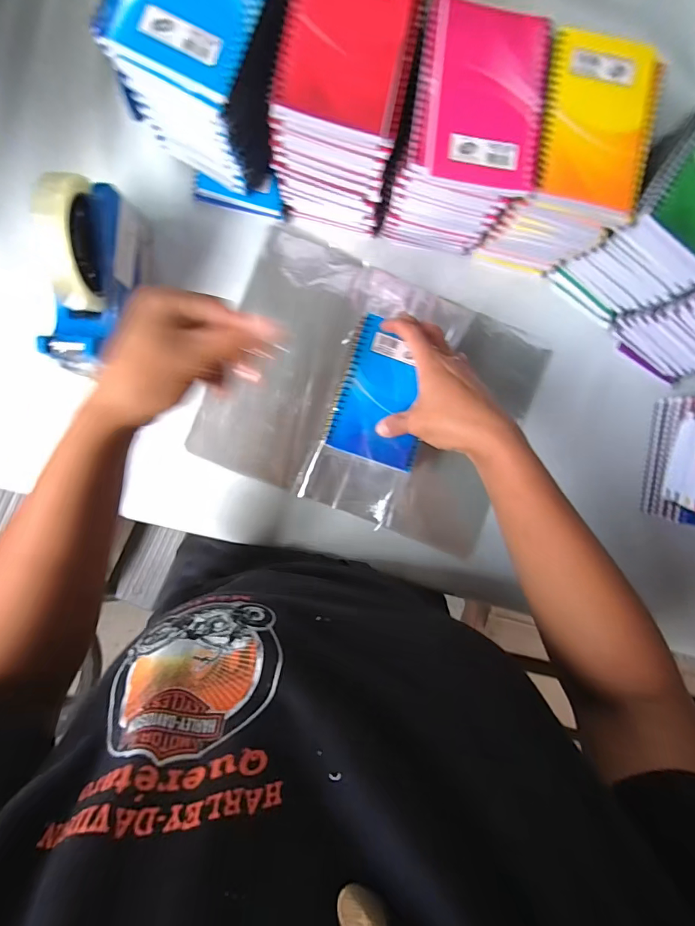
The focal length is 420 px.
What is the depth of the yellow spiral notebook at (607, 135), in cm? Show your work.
Opposite edges: (611, 35), (583, 208)
Real size ≈ 13.8 cm
Apparent size = √((611 - 583)² + (208 - 35)²) = 175 px
Distance from the camera = focal length × real size / apparent size = 420 × 13.8 / 175 = 33.1 cm
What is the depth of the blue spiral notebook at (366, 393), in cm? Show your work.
Opposite edges: (381, 316), (338, 450)
Real size ≈ 13.3 cm
Apparent size = √((381 - 338)² + (450 - 316)²) = 141 px
Distance from the camera = focal length × real size / apparent size = 420 × 13.3 / 141 = 39.6 cm
